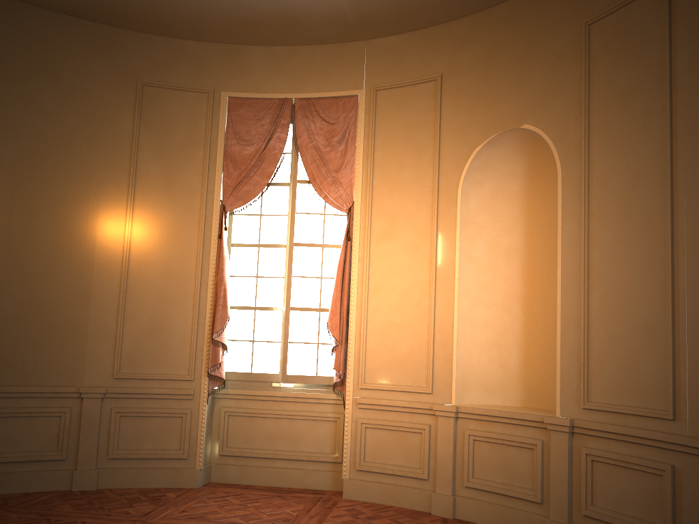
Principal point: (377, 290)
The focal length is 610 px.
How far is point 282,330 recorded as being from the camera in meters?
5.85

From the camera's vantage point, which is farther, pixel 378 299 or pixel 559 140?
pixel 378 299

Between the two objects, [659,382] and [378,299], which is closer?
[659,382]

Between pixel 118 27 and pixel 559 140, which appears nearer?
pixel 559 140

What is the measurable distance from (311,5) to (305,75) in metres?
0.77

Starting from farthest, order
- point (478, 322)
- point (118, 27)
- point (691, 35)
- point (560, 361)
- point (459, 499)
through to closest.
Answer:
point (118, 27), point (478, 322), point (459, 499), point (560, 361), point (691, 35)

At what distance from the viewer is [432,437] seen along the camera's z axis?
5.07 m

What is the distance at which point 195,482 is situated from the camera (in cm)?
550

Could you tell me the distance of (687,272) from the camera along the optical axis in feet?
11.7

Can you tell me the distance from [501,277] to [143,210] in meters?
3.35

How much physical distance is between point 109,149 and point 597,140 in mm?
4269

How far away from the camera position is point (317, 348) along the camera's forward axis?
5750 mm

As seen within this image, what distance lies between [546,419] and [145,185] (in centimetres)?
412

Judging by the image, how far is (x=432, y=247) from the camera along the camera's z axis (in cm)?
524

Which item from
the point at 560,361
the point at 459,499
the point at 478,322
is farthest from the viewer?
the point at 478,322

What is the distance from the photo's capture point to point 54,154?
213 inches

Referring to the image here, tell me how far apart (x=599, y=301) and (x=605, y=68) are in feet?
5.42

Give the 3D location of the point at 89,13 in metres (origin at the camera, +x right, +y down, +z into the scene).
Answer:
(-2.63, -2.52, 5.52)

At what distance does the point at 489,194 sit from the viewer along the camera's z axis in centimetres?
531

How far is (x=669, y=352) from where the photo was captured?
3.61 metres

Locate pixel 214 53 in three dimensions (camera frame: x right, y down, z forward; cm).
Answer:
(-160, -232, 594)

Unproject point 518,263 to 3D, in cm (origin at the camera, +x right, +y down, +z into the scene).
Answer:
(122, -23, 522)

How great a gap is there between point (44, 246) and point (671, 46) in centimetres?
515
